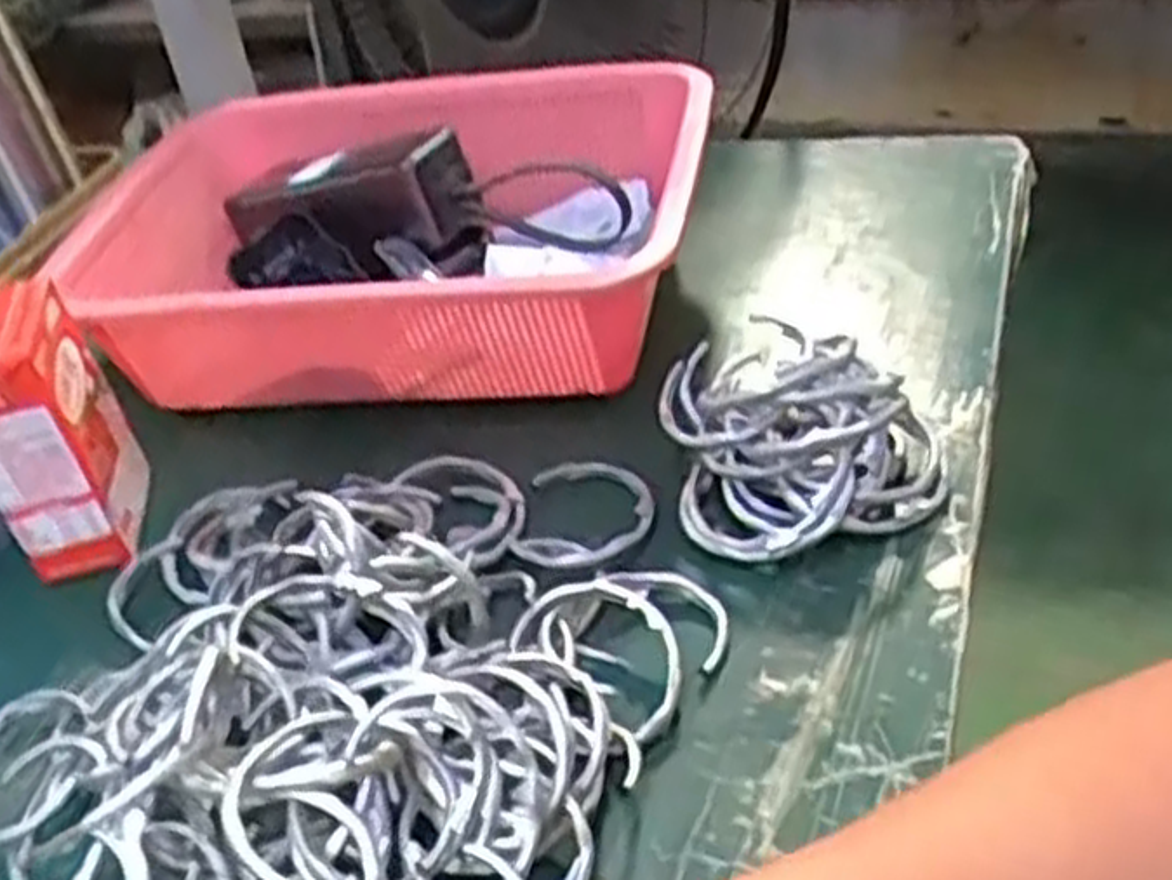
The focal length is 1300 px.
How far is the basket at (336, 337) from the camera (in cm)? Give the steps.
Opposite edges: (57, 249), (687, 228)
Actual size ≈ 30.9 cm
Size in the image = √((687 - 57)² + (249 - 228)²) = 630 px
Distance = focal length · actual size / size in the image = 1300 · 30.9 / 630 = 63.8 cm
